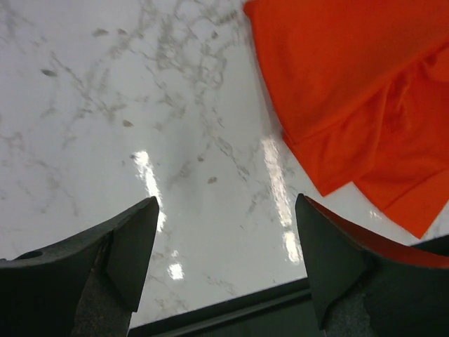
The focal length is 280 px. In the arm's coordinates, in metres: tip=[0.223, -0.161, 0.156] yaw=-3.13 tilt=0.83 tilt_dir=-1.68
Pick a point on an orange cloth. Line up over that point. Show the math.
Orange cloth: pixel (356, 69)
Going straight down, the gripper lands at: (208, 178)
Error right in the picture ≈ 0.156 m
Error up in the picture ≈ 0.116 m
Picture right, in the arm's axes = (cos(yaw), sin(yaw)) = (cos(-3.13), sin(-3.13)) = (-1.000, -0.012)
Picture up, in the arm's axes = (-sin(yaw), cos(yaw)) = (0.012, -1.000)
Move = error right * picture right + error up * picture up = 0.156 * (-1.000, -0.012) + 0.116 * (0.012, -1.000) = (-0.155, -0.118) m
New position = tip + move = (0.223, -0.161) + (-0.155, -0.118) = (0.068, -0.279) m
Length of the move = sqrt((-0.155)^2 + (-0.118)^2) = 0.195 m
Lined up to begin with (within 0.02 m)? 0.195 >= 0.02, so no
